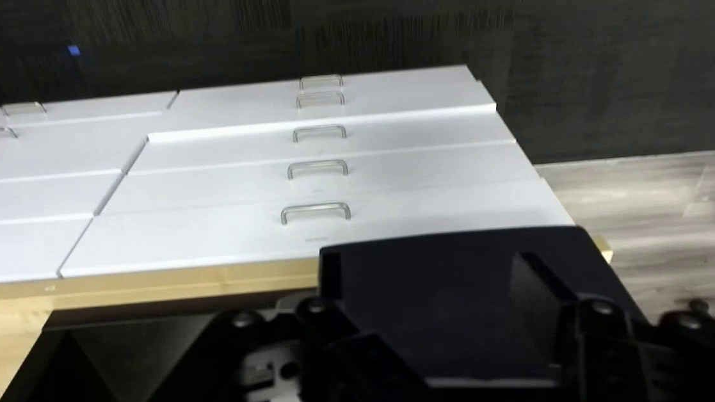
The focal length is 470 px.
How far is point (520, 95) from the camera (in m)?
1.49
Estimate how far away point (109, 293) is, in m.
0.68
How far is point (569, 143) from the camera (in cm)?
158.9
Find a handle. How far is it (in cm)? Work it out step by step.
Position in the image: (311, 96)
Endpoints: (295, 101), (344, 97)
Size in pixels = sqrt((344 - 295)^2 + (101 - 97)^2) = 49 px
Real size ≈ 12.2 cm
Distance from the camera = focal length * real size / size in pixels = 470 * 12.2 / 49 = 117.0 cm
